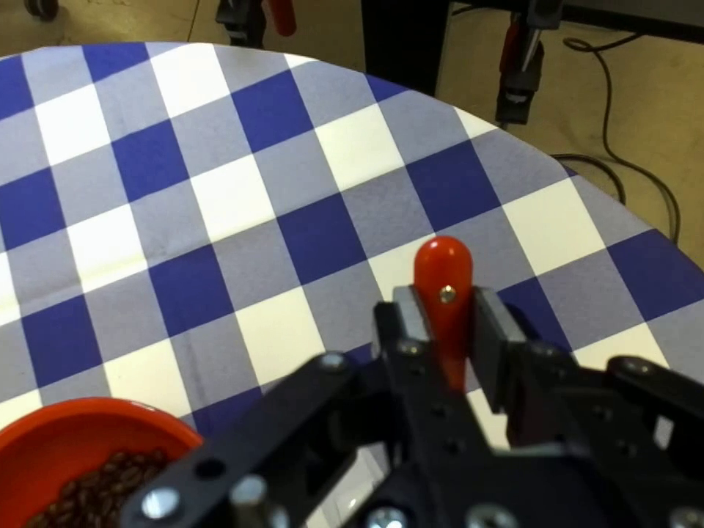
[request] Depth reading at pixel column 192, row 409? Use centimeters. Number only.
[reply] 29.4
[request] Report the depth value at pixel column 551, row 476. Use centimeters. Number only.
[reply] 9.2
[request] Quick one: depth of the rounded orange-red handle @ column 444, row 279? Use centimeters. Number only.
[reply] 15.4
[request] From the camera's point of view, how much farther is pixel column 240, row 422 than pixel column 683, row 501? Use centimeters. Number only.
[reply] 2.2
